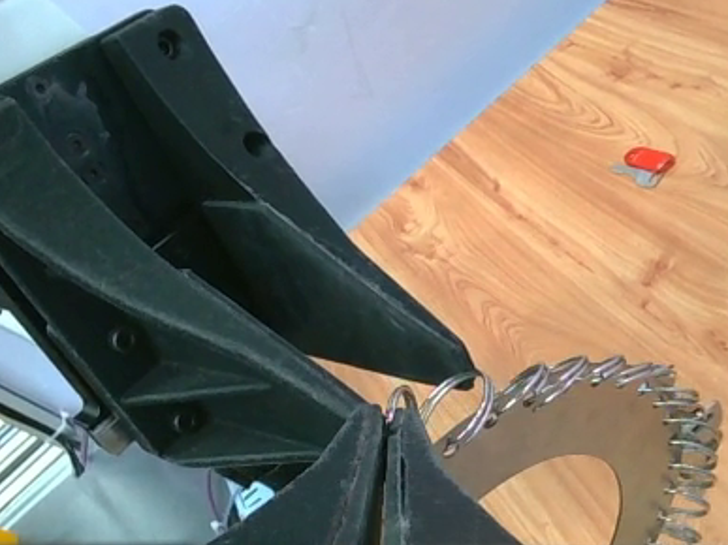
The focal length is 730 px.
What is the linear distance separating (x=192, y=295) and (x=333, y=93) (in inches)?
26.46

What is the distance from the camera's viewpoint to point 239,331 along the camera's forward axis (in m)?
0.167

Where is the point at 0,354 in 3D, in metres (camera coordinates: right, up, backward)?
(-0.389, -0.089, -0.810)

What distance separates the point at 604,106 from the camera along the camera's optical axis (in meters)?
0.714

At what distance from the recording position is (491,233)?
69.8 cm

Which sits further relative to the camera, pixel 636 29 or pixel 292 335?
pixel 636 29

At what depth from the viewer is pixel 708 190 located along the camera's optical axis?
0.584 metres

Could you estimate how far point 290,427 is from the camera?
180 mm

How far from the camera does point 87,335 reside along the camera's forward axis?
18.5 centimetres

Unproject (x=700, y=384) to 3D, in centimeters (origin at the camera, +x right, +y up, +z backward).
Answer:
(23.7, -7.8, -49.4)

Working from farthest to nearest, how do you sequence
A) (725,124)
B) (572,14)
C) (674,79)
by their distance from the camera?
(572,14)
(674,79)
(725,124)

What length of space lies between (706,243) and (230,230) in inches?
18.43

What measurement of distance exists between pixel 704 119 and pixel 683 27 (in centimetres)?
13.7

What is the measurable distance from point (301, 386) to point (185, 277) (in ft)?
0.121

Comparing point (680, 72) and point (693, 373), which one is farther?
point (680, 72)

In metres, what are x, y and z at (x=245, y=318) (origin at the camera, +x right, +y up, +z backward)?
(-0.027, -0.011, -0.169)

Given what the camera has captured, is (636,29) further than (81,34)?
Yes

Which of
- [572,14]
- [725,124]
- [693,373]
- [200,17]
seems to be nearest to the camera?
[693,373]

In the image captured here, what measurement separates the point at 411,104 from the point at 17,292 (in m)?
0.704

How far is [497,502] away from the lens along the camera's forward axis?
0.529 metres

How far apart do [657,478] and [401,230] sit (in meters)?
0.596

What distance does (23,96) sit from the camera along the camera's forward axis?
0.177 meters

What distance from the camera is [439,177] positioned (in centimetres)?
79.5
